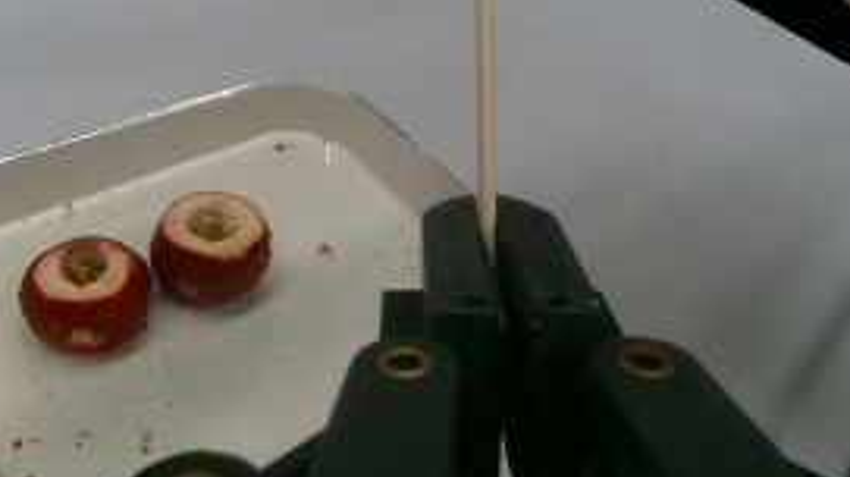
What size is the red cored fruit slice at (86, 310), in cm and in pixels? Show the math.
True size ≈ 2.8 cm
Edges: (86, 236), (86, 353)
Apparent size = 353 − 236 = 117 px
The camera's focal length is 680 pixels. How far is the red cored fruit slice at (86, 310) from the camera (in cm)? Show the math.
Distance from the camera = focal length × true size / apparent size = 680 × 2.8 / 117 = 16.3 cm
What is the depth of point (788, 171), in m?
0.311
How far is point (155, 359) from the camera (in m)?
0.169
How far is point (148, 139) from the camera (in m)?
0.208
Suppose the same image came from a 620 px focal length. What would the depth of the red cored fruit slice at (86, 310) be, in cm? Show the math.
Distance from the camera = focal length × true size / apparent size = 620 × 2.8 / 117 = 14.8 cm
